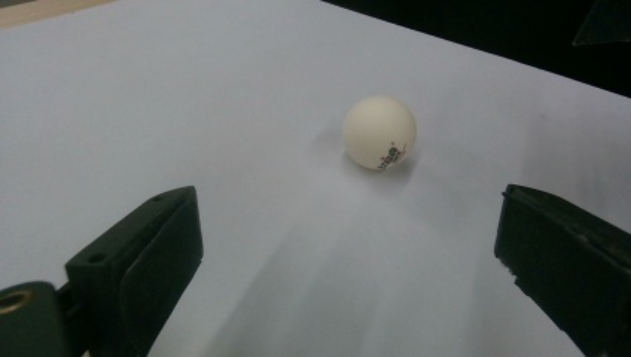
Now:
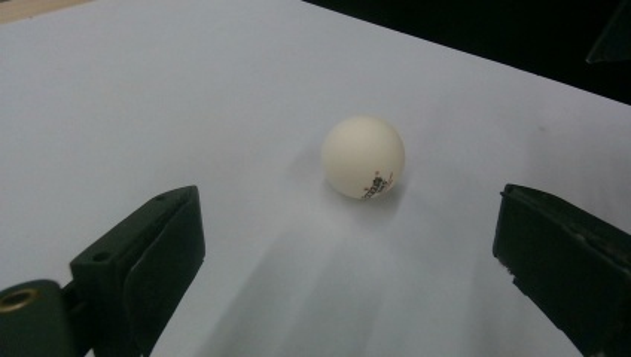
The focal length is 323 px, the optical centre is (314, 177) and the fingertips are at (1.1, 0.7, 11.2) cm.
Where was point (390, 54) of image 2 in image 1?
[400, 48]
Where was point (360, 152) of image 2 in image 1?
[378, 126]
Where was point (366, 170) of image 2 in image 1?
[383, 142]
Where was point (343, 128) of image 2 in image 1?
[362, 106]
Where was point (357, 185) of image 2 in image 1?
[374, 156]
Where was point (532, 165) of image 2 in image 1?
[531, 148]
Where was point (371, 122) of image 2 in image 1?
[388, 101]
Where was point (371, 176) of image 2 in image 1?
[387, 146]
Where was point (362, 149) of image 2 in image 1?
[379, 123]
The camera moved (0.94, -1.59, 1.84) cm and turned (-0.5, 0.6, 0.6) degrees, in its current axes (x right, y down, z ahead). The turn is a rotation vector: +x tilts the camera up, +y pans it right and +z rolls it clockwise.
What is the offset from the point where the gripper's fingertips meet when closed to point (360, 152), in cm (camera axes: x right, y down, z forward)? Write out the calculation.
In image 1: (378, 126)
Lens distortion: small
With the camera's turn undone = (378, 126) rotated by (0.5, -0.6, -0.6) degrees = (374, 123)
Parallax in y = 123 - 152 = -29 px
Pixels from centre = 123 - 177 = -54 px
Depth = (focal length * move down - pixels from centre * move ahead) / parallax = (323 * (-1.59) - (-54) * 1.84) / (-29) = (-513.57 - (-99.36)) / (-29) = -414.21 / (-29) = 14.3 cm
Right of the camera = (x - centre x) * depth / focal length = (360 - 314) * 14.3 / 323 = 2.0 cm
Down from the camera = (y - centre y) * depth / focal length = (152 - 177) * 14.3 / 323 = -1.1 cm
From the fingertips = (right, down, depth) - fingertips = (2.0, -1.1, 14.3) - (1.1, 0.7, 11.2) = (0.9, -1.8, 3.1) cm
Would the fingertips close on that exact spot? no
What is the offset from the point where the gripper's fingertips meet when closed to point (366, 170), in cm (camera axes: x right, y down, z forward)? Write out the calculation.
In image 1: (383, 142)
Lens distortion: small
With the camera's turn undone = (383, 142) rotated by (0.5, -0.6, -0.6) degrees = (379, 139)
Parallax in y = 139 - 170 = -31 px
Pixels from centre = 139 - 177 = -38 px
Depth = (focal length * move down - pixels from centre * move ahead) / parallax = (323 * (-1.59) - (-38) * 1.84) / (-31) = (-513.57 - (-69.92)) / (-31) = -443.65 / (-31) = 14.3 cm
Right of the camera = (x - centre x) * depth / focal length = (366 - 314) * 14.3 / 323 = 2.3 cm
Down from the camera = (y - centre y) * depth / focal length = (170 - 177) * 14.3 / 323 = -0.3 cm
From the fingertips = (right, down, depth) - fingertips = (2.3, -0.3, 14.3) - (1.1, 0.7, 11.2) = (1.2, -1.0, 3.1) cm
Would the fingertips close on that exact spot? no
